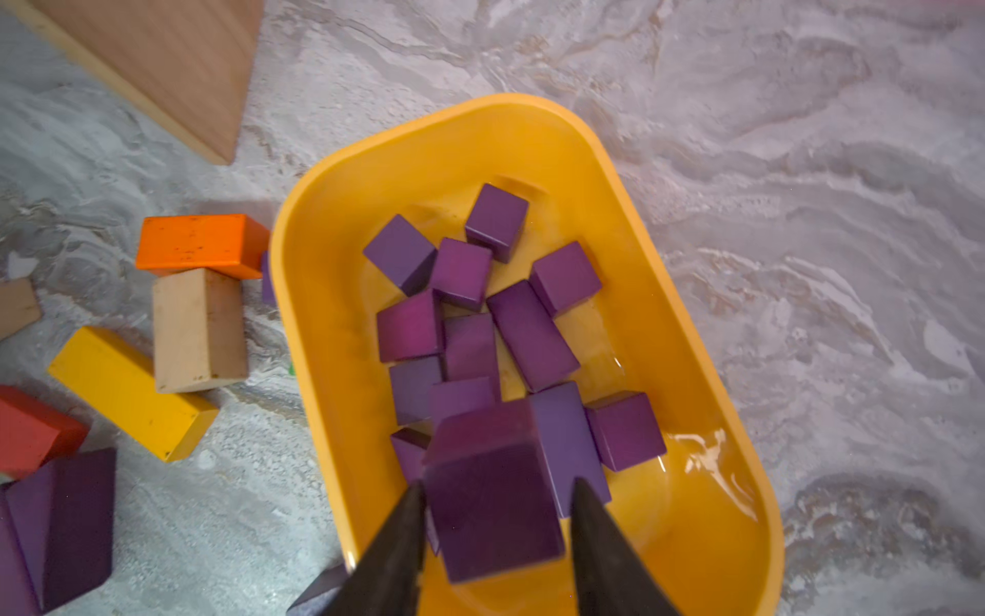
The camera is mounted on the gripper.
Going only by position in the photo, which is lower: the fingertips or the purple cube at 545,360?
the fingertips
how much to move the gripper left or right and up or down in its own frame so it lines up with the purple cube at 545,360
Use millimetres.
right: 27, down: 22
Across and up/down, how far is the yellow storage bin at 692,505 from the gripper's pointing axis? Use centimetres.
right: 10.1, down: 7.8
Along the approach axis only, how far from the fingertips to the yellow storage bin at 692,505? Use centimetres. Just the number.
5.3
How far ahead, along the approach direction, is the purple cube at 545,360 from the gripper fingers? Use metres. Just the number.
0.092
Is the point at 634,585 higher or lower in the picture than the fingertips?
lower
